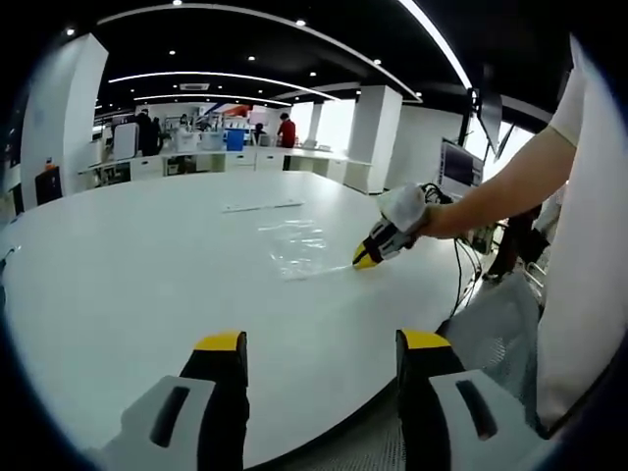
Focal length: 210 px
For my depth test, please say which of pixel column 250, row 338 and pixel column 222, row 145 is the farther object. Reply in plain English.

Pixel column 222, row 145 sits farther back.

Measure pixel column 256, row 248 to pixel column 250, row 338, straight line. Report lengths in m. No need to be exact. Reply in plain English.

That's roughly 0.2 meters.

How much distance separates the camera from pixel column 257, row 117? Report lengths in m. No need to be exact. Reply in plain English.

5.3 meters, roughly.

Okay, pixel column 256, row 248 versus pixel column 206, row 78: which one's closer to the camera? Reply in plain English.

Closer: pixel column 256, row 248

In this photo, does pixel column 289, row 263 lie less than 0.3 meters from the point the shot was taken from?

no

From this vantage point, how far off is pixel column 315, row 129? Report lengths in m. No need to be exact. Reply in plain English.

About 5.7 meters from the camera.

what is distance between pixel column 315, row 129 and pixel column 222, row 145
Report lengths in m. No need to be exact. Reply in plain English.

Looks like 4.2 meters.

